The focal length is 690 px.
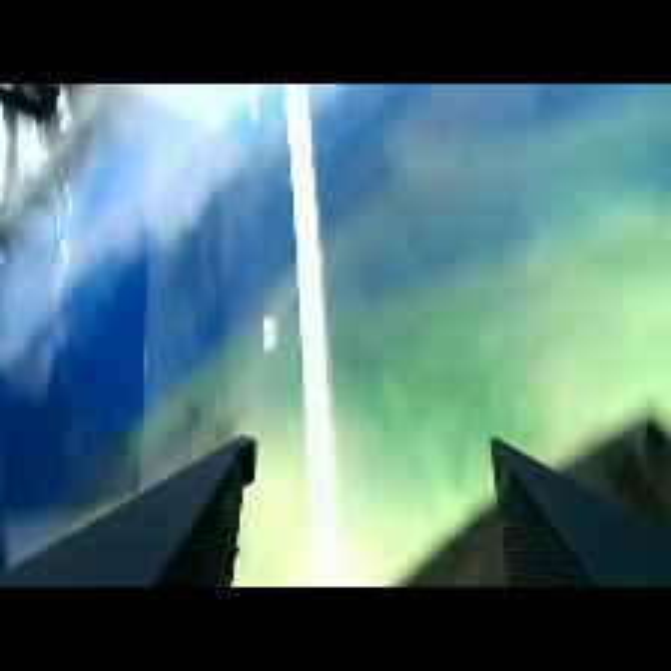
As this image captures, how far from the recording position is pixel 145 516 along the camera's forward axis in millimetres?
121

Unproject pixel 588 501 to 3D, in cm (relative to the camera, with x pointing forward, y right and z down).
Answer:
(12.7, 5.5, 2.4)

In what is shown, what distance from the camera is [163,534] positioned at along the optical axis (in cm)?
11.6

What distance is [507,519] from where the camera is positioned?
5.92 inches

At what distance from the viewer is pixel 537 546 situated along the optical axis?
0.436 ft

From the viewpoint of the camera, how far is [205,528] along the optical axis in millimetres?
132

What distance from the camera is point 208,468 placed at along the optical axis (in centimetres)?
14.5

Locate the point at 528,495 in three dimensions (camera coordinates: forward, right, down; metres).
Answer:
(0.134, 0.046, 0.024)

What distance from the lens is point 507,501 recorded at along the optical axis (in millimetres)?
149

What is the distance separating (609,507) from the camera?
0.408 ft

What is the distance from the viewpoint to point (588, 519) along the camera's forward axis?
0.391ft

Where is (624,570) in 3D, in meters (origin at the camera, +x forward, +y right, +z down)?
(0.103, 0.050, 0.030)

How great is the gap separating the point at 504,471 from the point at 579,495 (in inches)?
0.86
